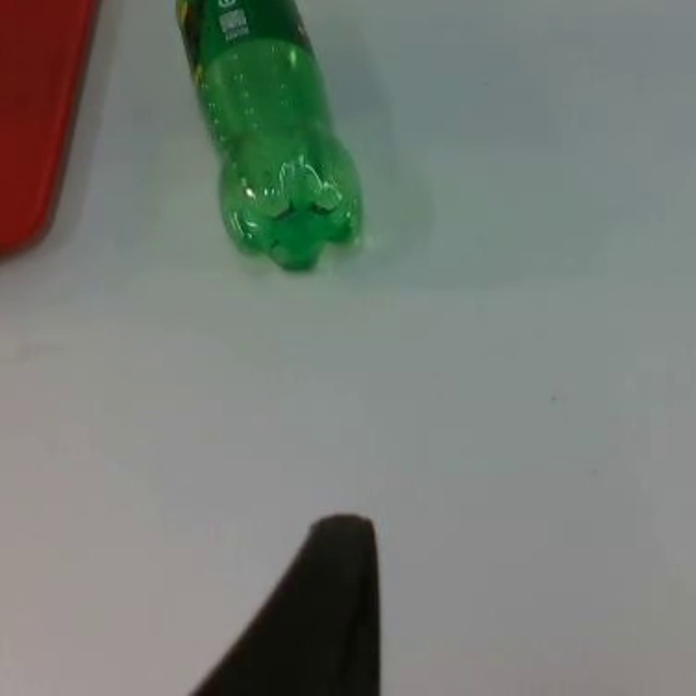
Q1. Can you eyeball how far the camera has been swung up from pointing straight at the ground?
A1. 37°.

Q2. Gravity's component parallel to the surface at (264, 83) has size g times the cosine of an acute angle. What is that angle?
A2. 77°.

